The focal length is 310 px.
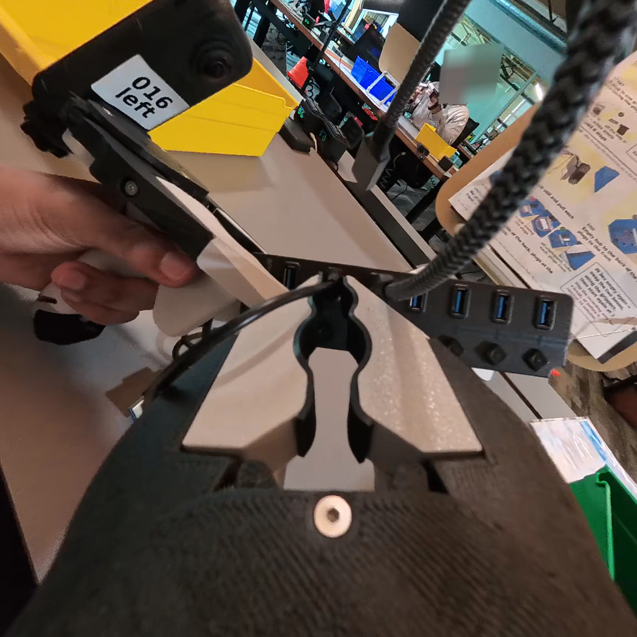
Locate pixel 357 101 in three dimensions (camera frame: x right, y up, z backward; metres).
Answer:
(0.263, 1.451, -1.952)

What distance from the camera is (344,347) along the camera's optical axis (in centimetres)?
15.8

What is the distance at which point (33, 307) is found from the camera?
0.688 feet

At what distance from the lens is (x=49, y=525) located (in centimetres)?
16.1

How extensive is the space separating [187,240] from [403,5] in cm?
226.3

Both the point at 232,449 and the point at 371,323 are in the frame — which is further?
the point at 371,323

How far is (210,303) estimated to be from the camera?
0.15m

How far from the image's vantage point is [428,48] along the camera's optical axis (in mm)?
100

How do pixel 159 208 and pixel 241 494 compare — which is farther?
pixel 159 208

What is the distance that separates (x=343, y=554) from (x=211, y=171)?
17.76 inches

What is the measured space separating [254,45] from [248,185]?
0.81 m

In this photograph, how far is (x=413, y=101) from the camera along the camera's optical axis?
7.246 feet

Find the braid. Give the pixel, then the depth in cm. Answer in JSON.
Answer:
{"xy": [495, 192], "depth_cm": 5.6}

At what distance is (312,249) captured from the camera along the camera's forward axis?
0.43m

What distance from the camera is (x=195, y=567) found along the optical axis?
0.155 ft

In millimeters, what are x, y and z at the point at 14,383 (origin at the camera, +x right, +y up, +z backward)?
(-170, -35, -184)

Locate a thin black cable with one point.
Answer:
(245, 318)

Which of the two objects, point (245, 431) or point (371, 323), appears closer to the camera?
point (245, 431)

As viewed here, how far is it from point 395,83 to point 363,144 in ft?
7.03
